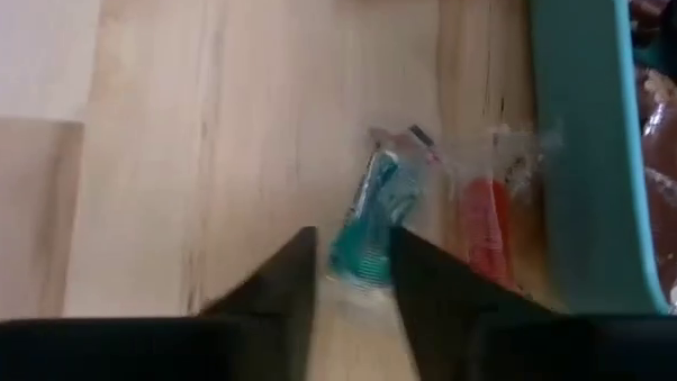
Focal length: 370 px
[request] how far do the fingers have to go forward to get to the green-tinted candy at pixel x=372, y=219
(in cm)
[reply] 1.5 cm.
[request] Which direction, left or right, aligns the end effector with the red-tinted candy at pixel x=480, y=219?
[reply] Right.
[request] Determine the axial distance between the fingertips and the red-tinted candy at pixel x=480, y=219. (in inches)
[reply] 0.6 in.
